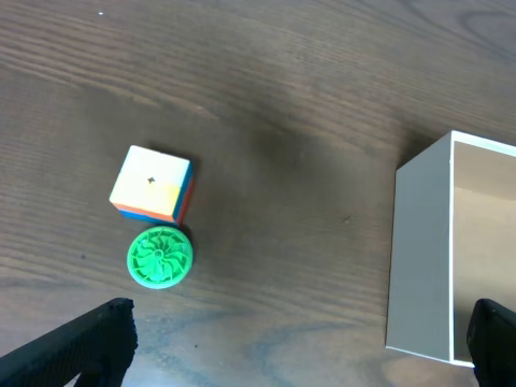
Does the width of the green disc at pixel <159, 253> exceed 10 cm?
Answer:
No.
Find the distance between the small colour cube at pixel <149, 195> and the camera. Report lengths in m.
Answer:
0.28 m.
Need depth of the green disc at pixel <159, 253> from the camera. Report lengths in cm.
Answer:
29 cm.
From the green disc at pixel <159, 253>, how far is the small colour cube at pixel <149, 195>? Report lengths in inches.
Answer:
2 in.
